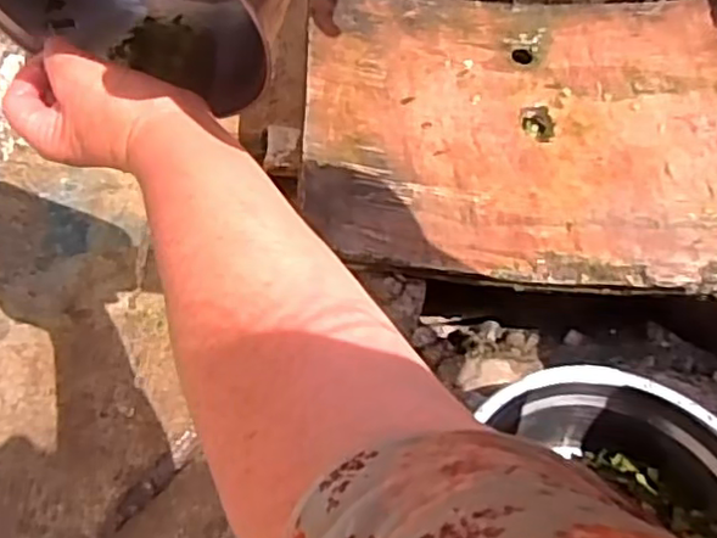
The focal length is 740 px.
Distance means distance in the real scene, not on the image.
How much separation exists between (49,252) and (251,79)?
44.6 cm

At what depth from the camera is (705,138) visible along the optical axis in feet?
2.25

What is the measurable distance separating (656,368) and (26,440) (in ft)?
1.72

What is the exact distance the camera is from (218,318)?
0.26 metres

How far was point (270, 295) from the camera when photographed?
0.879ft

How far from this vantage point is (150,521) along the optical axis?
560mm

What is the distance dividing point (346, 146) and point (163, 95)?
0.913ft

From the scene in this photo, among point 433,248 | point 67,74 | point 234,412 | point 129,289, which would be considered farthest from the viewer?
point 129,289

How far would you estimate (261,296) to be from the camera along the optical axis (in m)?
0.27

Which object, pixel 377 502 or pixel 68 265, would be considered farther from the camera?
pixel 68 265

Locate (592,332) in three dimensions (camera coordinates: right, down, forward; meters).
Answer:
(0.188, 0.050, 0.662)

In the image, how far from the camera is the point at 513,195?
64.4 centimetres

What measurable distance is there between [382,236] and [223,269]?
316 millimetres

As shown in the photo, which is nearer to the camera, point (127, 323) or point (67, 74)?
point (67, 74)

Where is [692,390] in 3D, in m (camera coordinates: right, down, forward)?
(0.253, 0.091, 0.637)

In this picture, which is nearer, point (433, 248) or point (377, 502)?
point (377, 502)

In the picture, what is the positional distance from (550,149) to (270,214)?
42.9 cm

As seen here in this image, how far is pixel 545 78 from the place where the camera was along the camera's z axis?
0.71 m

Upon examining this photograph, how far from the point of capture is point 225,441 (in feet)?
0.76

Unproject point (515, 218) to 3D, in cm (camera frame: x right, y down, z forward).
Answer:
(12.5, -4.3, 63.4)

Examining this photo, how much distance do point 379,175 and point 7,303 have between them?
38.9 cm

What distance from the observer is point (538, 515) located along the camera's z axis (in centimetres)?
16.1

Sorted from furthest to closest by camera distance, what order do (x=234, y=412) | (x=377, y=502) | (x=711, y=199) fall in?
(x=711, y=199), (x=234, y=412), (x=377, y=502)
